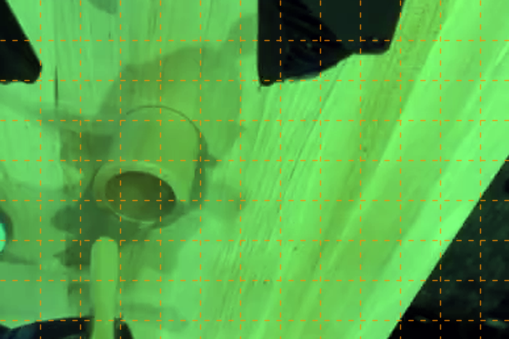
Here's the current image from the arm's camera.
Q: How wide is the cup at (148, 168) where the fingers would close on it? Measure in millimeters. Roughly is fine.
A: About 55 mm across.
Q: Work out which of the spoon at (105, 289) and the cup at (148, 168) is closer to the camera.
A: Should be the spoon.
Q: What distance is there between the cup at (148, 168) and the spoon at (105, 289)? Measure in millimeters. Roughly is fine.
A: ~73 mm
